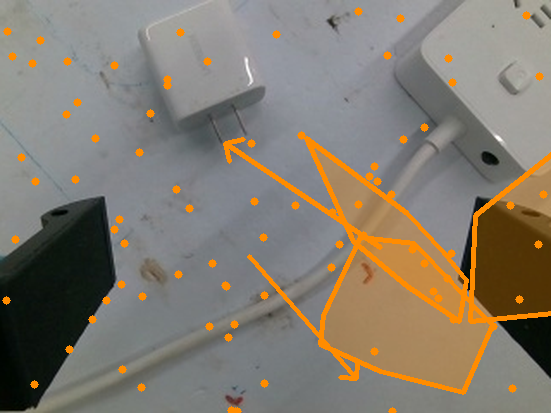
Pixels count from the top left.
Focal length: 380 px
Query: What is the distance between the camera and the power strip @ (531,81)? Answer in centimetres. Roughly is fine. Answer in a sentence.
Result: I'd say 18cm.
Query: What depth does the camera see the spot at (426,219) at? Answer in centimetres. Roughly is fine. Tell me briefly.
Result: About 21cm from the camera.
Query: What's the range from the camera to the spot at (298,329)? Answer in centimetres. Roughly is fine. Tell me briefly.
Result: Roughly 20cm.
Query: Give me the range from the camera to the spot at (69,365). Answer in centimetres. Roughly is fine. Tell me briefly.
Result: Roughly 19cm.
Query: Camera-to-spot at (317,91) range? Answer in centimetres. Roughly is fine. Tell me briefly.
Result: Maybe 20cm.
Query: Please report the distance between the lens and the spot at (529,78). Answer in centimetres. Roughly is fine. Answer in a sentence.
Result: That's 18cm.
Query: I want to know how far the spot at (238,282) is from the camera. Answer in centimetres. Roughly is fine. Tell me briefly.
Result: 20cm, roughly.
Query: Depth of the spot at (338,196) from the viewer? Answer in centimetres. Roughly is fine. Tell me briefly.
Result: Estimated at 20cm.
